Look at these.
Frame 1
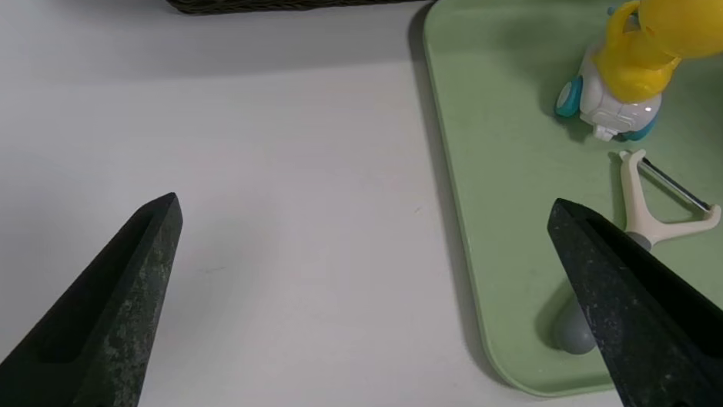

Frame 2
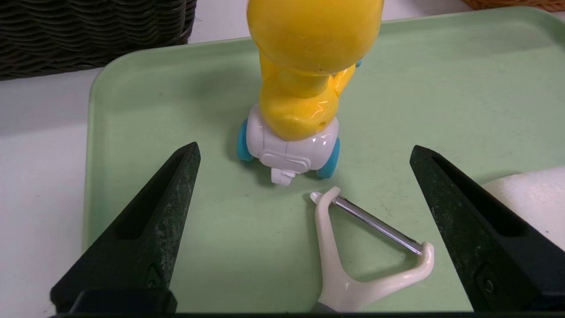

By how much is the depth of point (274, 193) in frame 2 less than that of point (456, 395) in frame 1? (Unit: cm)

11.3

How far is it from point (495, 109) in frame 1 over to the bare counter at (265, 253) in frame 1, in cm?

18.1

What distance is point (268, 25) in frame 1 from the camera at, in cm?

34.4

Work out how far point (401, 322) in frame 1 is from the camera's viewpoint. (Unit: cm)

28.9

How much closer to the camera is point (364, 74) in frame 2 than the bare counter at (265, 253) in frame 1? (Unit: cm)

7.4

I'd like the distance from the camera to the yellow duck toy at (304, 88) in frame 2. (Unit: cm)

12.8

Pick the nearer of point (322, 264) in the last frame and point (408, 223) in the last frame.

point (322, 264) in the last frame

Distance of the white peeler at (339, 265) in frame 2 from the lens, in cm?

13.8

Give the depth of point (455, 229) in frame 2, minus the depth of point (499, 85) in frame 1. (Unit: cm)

-25.8

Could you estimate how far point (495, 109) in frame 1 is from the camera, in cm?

34.3

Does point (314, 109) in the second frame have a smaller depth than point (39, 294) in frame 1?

yes

